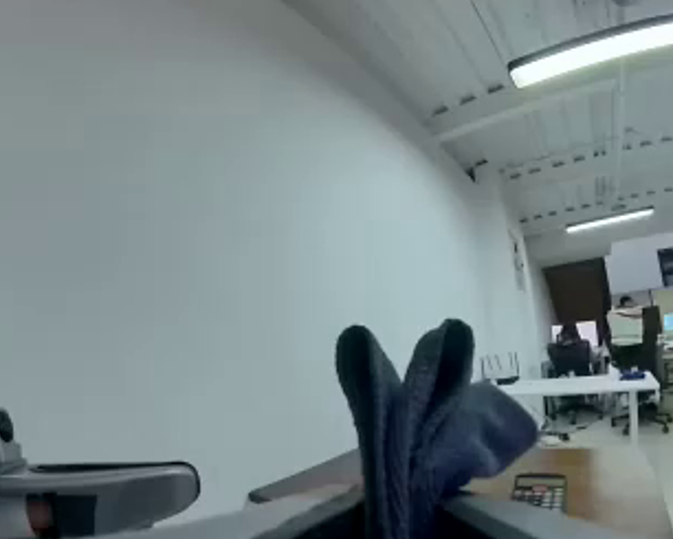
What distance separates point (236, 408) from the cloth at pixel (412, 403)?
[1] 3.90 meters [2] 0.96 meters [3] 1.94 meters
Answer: [2]
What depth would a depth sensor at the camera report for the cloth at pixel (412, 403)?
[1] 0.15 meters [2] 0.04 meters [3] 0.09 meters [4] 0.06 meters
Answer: [3]
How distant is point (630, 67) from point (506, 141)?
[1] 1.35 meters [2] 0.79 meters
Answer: [1]
